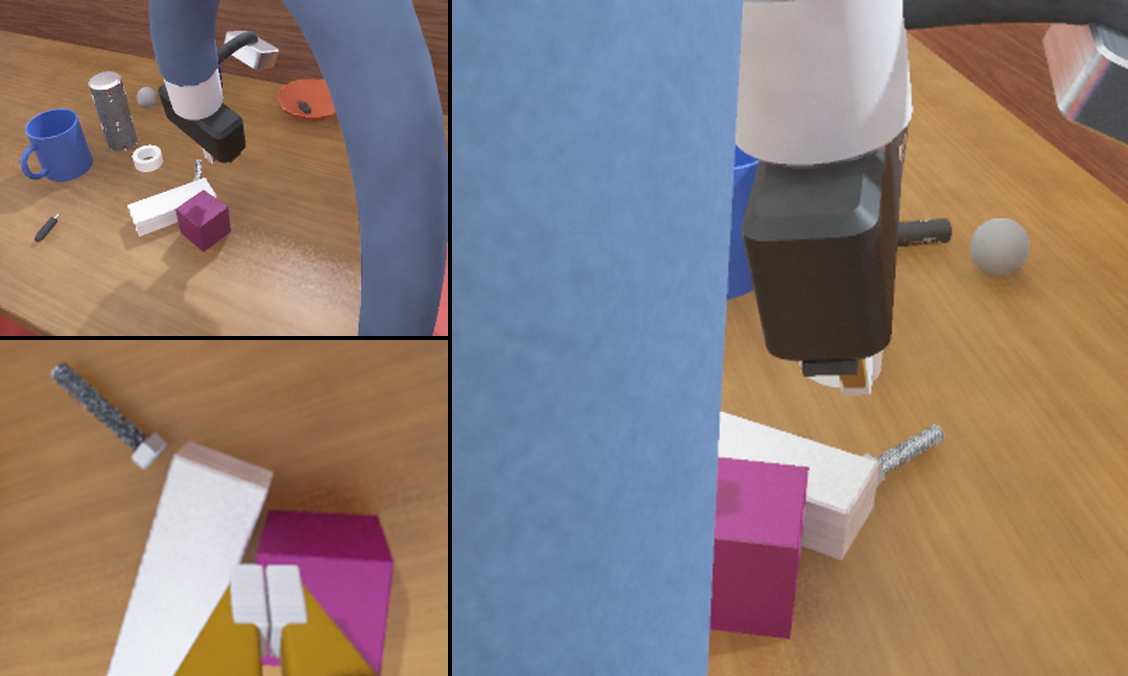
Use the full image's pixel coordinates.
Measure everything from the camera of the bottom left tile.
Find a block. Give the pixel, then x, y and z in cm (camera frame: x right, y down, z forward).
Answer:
(186, 561), at (-1.6, 2.4, 22.0)

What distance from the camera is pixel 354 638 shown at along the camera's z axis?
0.194 metres

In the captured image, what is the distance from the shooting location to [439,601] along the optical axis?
237 millimetres

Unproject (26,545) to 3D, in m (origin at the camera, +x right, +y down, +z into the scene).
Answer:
(-0.104, 0.020, 0.267)

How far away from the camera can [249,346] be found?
0.213 metres

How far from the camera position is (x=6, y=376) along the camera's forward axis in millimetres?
237

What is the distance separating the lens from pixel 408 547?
0.756ft

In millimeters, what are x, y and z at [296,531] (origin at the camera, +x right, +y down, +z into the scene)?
(31, 10, 209)

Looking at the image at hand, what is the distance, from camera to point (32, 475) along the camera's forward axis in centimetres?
25.2

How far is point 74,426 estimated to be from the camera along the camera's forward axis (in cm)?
23.9

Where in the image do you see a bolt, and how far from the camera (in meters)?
(109,416), 0.223 meters

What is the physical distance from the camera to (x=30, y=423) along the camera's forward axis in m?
0.243
